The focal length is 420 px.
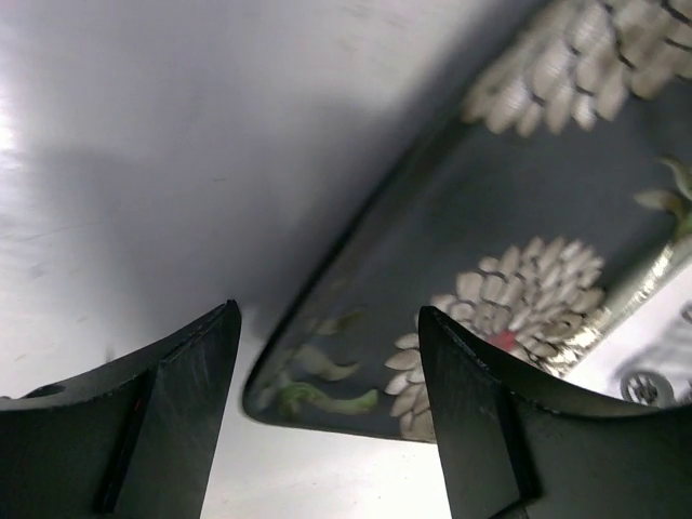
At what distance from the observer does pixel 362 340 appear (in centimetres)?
16.8

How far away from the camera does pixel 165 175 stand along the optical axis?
11.3 cm

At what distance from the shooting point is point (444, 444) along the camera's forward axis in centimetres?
11.1

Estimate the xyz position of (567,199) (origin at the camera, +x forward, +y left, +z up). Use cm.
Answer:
(17.6, -9.3, 2.6)

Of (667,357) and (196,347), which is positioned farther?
(667,357)

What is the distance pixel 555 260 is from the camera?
0.202 meters

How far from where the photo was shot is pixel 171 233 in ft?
0.405

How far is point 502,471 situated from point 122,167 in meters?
0.109

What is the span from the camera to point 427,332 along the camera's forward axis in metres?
0.134

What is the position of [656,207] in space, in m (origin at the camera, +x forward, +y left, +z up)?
(0.200, -0.149, 0.026)

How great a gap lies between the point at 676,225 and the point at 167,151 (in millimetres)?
238

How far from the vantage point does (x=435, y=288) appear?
17.4 centimetres

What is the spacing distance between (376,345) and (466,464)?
3.37 inches

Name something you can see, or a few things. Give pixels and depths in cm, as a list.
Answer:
- plate (520, 216): 17.1 cm

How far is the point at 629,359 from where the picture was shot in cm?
35.4

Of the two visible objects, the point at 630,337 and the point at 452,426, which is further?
the point at 630,337

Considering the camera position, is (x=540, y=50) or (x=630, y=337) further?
(x=630, y=337)

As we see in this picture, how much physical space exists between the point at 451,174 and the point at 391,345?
78mm
